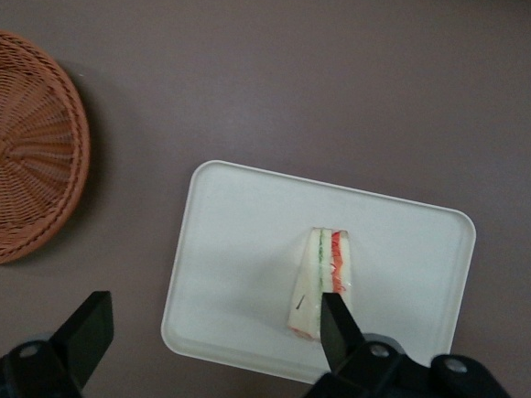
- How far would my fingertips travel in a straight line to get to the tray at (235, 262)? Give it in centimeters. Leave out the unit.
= 32.0
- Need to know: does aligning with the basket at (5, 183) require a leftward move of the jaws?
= yes
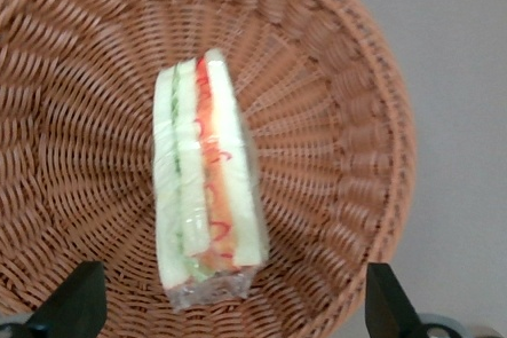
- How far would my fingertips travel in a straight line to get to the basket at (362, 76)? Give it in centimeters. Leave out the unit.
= 16.9
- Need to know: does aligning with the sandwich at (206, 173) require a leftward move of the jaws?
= yes
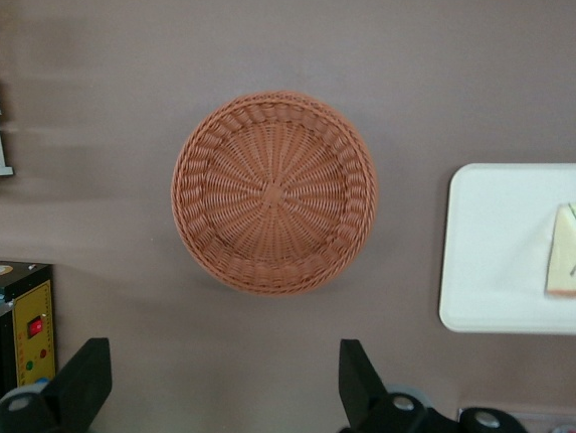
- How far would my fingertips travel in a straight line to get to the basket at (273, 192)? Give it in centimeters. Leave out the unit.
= 44.7
